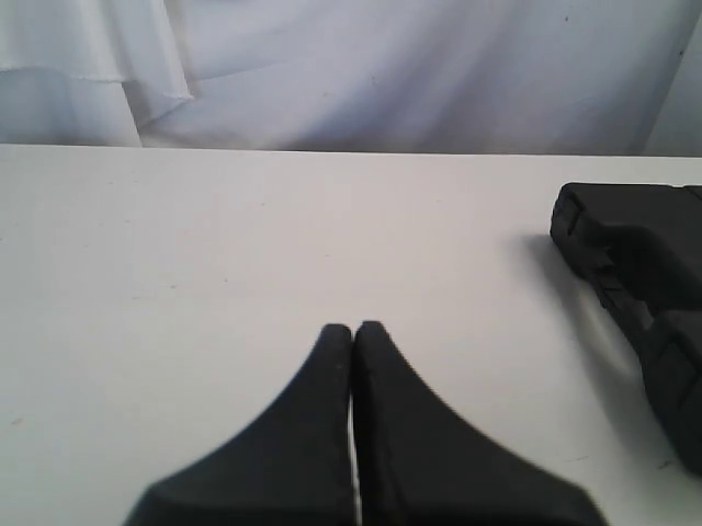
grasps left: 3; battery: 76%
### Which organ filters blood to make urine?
The kidney

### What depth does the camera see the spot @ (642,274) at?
Maybe 41.1cm.

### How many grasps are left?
There are 3 grasps left.

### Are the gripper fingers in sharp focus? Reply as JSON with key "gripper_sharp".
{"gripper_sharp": false}

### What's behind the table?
A pale, wrinkled cloth hangs behind the table.

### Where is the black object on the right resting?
It is resting on the white table.

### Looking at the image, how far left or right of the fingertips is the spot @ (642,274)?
Roughly 21.9cm right.

